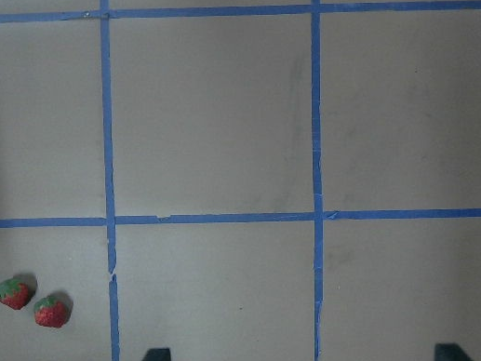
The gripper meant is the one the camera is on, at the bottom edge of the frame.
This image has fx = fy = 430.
Operator: Fingertips to the strawberry at 15,293, what's the distance?
Options: 44.2 cm | 12.5 cm | 6.6 cm | 23.5 cm
Robot: 44.2 cm
